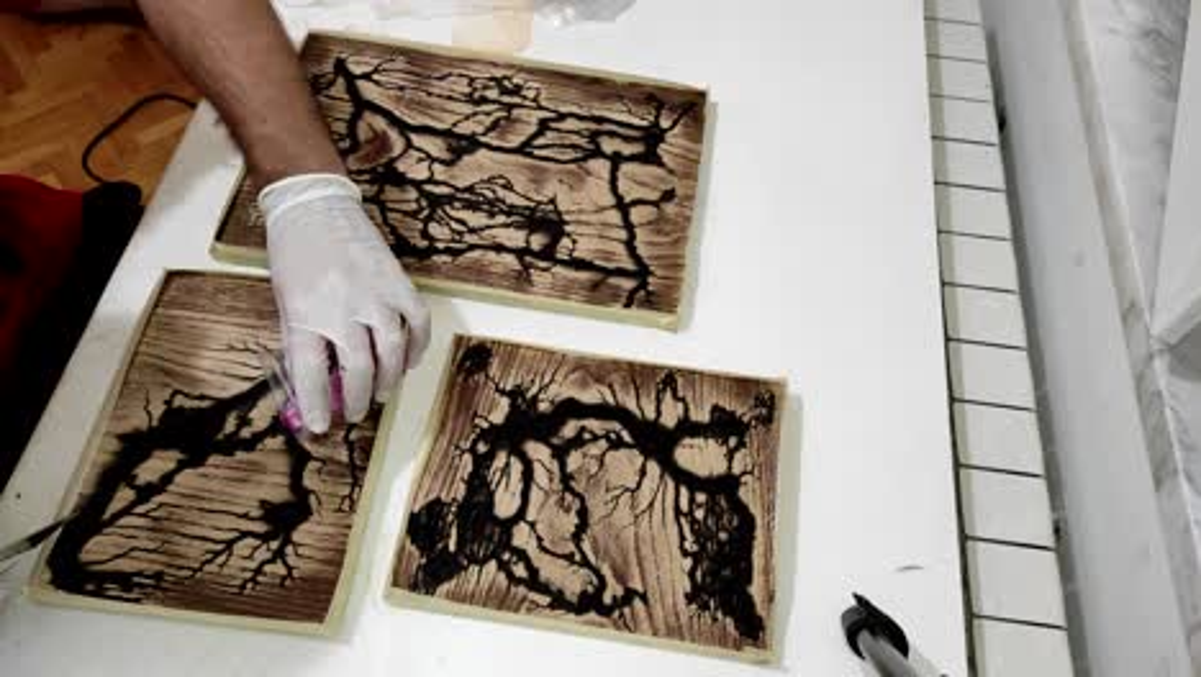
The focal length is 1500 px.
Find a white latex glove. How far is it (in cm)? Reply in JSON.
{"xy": [337, 296], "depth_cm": 104.1}
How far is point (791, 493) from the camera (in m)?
1.048
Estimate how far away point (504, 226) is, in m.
1.137
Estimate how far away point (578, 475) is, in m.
1.028
